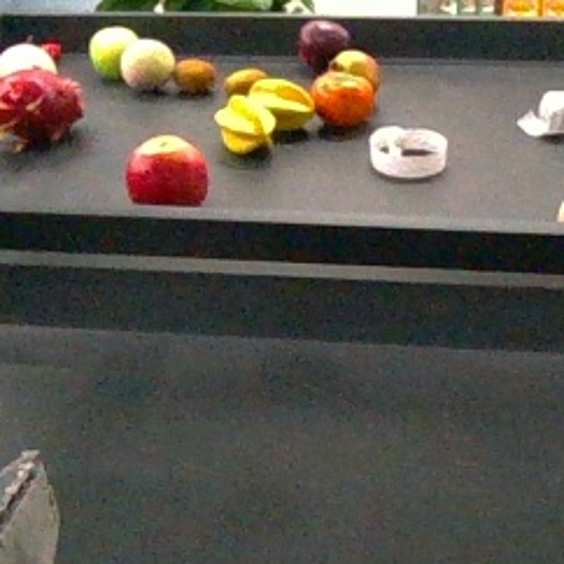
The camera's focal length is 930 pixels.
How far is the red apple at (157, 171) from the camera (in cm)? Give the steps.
Actual span: about 9.2 cm
Edge pixels: (127, 171), (208, 171)
Apparent span = 208 - 127 = 81 px
Distance from the camera = focal length * actual span / apparent span = 930 * 9.2 / 81 = 105.6 cm
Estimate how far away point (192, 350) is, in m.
0.832
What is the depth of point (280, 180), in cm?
113.1
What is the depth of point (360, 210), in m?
1.063
